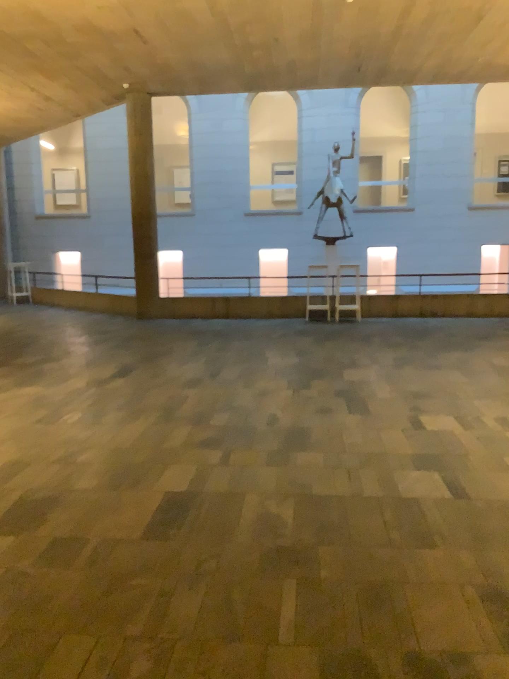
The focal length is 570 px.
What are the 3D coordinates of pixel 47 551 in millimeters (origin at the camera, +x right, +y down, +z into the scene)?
(-1056, 1127, 2916)

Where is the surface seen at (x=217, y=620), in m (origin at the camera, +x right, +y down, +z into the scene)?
(-0.15, 1.20, 2.37)

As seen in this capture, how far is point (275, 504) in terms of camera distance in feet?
11.2

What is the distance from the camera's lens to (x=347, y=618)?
7.81 feet

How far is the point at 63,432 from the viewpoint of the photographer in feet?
15.6

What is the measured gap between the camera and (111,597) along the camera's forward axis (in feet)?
8.34

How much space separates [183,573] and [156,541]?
1.12ft

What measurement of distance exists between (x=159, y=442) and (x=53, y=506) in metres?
1.16

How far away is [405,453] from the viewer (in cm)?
422

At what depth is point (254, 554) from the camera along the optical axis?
9.43ft

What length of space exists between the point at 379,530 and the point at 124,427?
2525 mm

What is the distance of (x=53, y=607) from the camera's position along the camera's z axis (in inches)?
97.3

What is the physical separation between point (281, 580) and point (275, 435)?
6.65ft

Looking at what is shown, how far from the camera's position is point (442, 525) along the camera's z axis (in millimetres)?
3148

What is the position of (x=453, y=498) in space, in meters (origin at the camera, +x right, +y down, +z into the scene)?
(1.22, 1.02, 3.47)

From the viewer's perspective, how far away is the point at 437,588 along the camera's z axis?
101 inches
